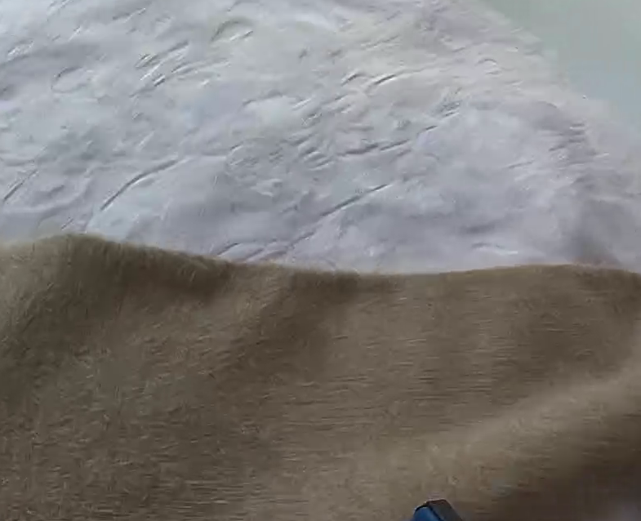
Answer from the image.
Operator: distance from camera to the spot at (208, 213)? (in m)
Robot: 0.200 meters
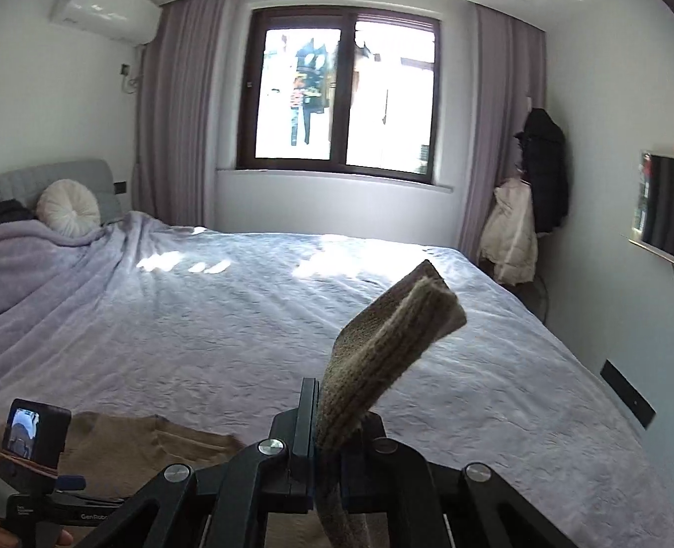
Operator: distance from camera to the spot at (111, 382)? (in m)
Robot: 0.405 meters
